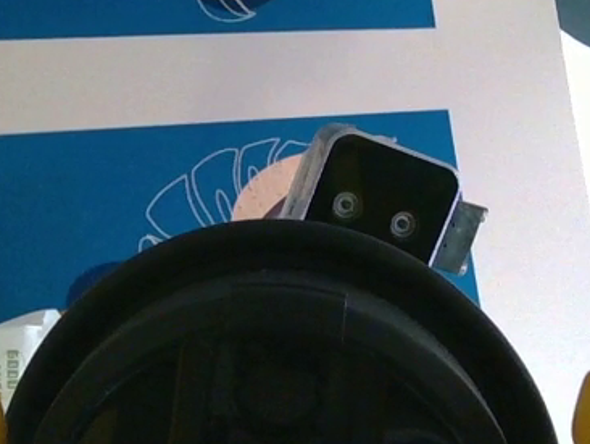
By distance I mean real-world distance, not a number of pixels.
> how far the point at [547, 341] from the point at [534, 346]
~1.9 cm
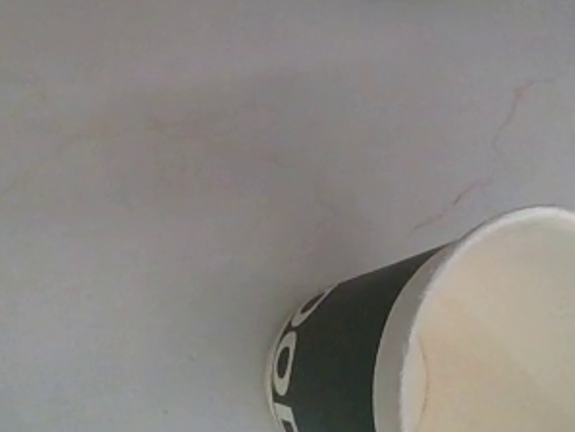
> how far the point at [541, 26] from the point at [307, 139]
~13.2 cm
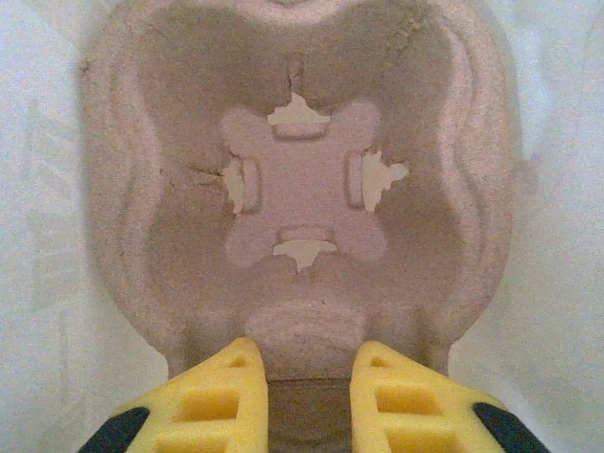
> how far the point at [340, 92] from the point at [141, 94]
~6.0 cm
